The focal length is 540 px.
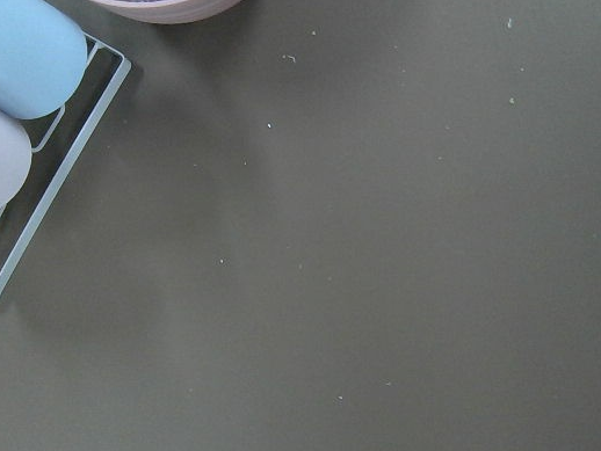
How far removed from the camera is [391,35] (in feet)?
1.36

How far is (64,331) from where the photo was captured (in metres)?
0.41

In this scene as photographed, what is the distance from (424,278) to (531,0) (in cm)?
22.5

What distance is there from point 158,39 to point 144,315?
0.22 meters

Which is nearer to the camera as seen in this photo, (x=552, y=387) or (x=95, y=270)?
(x=552, y=387)

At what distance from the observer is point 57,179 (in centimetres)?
41.6

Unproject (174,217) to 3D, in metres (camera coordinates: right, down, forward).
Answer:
(-0.097, -0.006, 0.415)

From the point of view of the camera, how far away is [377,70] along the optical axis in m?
0.41

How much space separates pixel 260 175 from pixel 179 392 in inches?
6.91

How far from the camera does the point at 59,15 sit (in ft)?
1.07

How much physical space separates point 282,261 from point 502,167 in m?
0.18

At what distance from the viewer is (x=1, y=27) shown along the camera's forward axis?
0.937 ft

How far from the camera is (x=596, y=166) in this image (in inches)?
15.64

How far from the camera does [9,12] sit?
289 millimetres

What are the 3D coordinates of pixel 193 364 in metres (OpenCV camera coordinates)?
(-0.081, 0.105, 0.406)

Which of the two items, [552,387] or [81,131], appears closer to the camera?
[552,387]

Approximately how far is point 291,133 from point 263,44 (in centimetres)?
7.5

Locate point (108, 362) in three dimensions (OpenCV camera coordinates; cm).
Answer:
(-14.7, 10.5, 41.1)

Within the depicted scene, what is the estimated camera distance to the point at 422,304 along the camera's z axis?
0.40 meters

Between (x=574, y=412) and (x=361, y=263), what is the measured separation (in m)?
0.18
